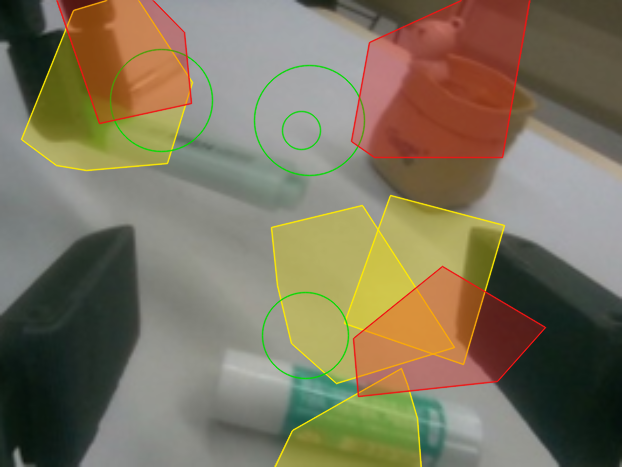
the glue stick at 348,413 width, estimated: 25 millimeters
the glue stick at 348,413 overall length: 97 millimeters
